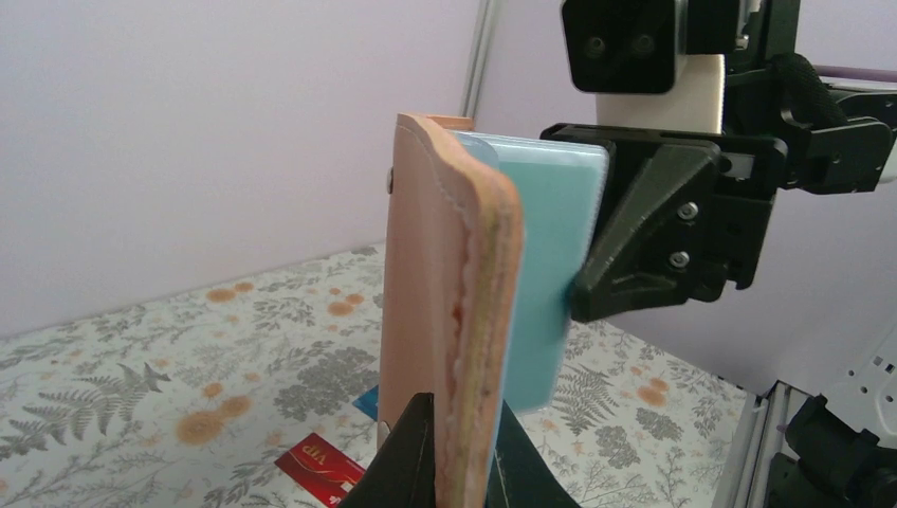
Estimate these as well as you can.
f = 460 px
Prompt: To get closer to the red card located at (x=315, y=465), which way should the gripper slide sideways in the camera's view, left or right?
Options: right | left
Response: left

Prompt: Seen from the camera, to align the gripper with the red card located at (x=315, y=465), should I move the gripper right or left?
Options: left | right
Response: left

